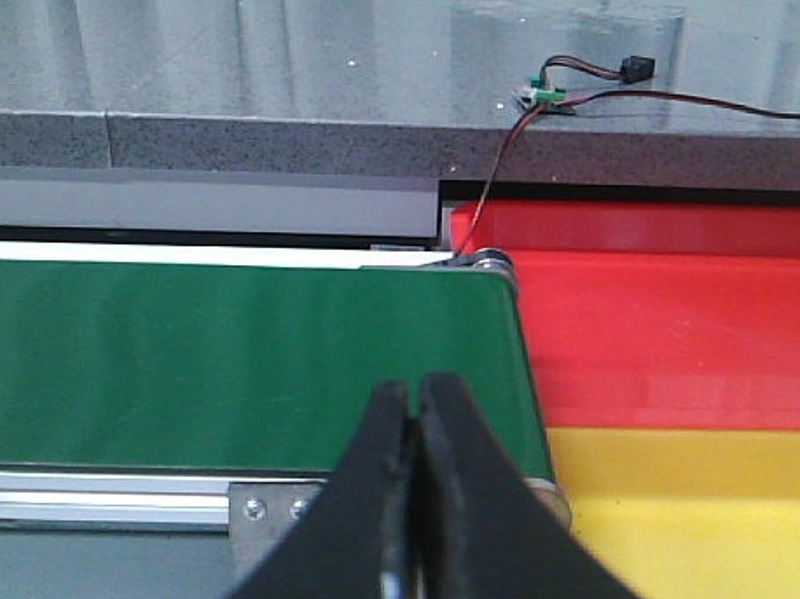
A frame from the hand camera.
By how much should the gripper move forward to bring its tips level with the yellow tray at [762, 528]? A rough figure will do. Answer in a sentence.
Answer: The approach-axis offset between the TCP and the yellow tray at [762, 528] is 20 cm.
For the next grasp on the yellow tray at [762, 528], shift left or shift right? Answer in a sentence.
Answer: With respect to the fingers, the yellow tray at [762, 528] is located on the right.
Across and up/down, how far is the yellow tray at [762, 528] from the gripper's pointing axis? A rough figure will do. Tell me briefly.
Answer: It's 14 cm to the right and 18 cm down.
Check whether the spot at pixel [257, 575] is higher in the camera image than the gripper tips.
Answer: No.
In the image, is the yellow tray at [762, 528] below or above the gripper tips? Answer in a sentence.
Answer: The yellow tray at [762, 528] appears below the gripper tips in the image.
